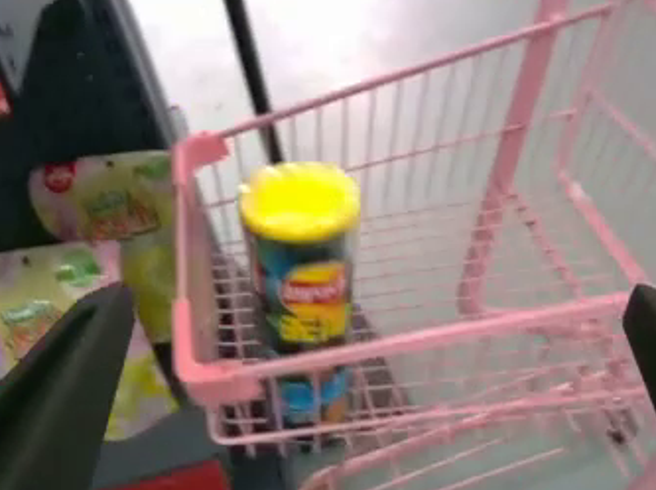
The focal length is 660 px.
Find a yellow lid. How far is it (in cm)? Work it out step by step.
Position in the image: (300, 195)
Edge pixels: (241, 203), (359, 203)
Apparent size = 359 - 241 = 118 px
True size ≈ 6.8 cm
Distance from the camera = focal length × true size / apparent size = 660 × 6.8 / 118 = 38.0 cm
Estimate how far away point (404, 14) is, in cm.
233.7
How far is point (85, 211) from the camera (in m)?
0.680
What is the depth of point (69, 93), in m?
0.656
